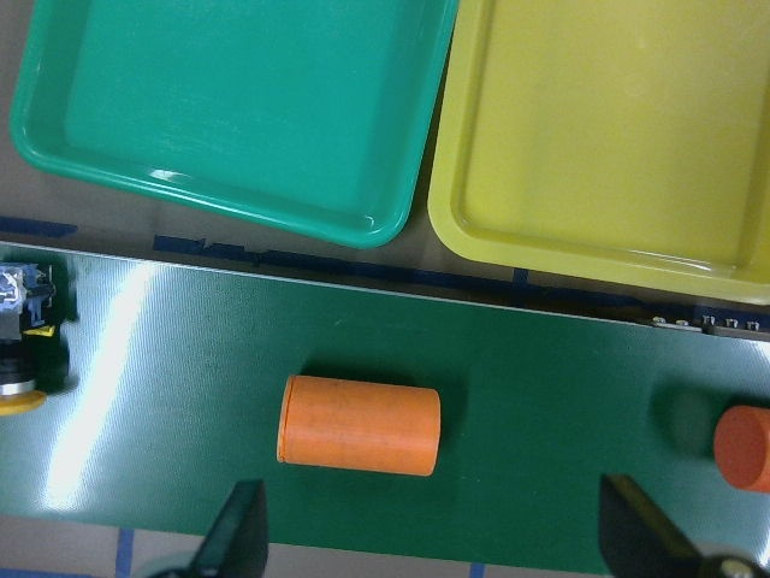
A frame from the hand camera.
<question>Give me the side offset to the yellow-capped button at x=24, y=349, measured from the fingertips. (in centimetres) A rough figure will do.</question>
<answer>Left 20 centimetres.</answer>
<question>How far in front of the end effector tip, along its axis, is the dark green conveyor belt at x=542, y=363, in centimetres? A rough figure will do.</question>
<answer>Around 16 centimetres.</answer>
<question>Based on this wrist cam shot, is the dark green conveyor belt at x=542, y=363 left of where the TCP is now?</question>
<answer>Nope.</answer>
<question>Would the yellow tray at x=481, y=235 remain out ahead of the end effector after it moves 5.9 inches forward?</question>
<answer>Yep.</answer>
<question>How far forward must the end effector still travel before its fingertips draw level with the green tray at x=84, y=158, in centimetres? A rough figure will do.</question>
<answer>Around 20 centimetres.</answer>
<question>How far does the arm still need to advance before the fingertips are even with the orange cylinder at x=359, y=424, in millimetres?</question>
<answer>Around 121 millimetres.</answer>
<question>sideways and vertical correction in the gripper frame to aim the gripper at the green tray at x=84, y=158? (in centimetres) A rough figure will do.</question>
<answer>Left 20 centimetres / up 12 centimetres.</answer>
